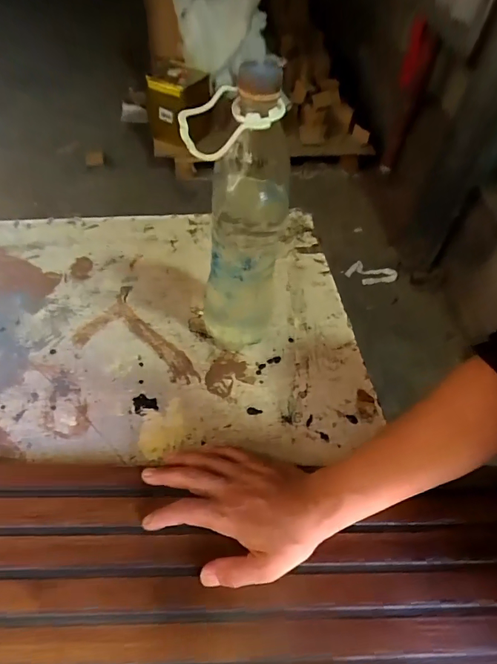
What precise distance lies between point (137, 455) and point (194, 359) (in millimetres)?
127

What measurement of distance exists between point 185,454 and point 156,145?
2041mm

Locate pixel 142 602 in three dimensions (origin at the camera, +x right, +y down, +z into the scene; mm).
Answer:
(-84, 215, 328)

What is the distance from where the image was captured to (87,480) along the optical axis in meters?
0.383

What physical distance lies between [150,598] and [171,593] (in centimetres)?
1.6

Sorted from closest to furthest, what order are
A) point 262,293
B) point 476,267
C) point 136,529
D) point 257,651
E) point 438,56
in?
1. point 257,651
2. point 136,529
3. point 262,293
4. point 476,267
5. point 438,56

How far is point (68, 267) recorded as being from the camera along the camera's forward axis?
0.568m

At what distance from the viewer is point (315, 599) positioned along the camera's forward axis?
1.109 feet

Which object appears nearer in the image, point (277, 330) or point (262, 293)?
point (262, 293)

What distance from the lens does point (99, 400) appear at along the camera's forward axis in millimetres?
446

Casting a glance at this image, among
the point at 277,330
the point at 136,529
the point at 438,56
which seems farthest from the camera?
the point at 438,56

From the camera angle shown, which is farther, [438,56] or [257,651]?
[438,56]

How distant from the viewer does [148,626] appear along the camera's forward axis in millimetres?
320

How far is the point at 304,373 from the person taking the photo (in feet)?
1.611

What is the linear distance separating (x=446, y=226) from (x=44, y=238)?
1724 millimetres

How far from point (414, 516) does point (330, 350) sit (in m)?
0.203

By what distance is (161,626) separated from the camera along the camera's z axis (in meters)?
0.320

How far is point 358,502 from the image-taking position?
0.337m

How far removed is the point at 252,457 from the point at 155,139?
199.3 cm

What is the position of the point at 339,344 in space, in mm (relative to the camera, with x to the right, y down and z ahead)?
(115, 16, 521)

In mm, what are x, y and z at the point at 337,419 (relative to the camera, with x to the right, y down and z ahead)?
(99, 97, 457)

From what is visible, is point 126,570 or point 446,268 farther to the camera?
point 446,268

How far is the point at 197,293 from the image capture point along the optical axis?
0.548 metres
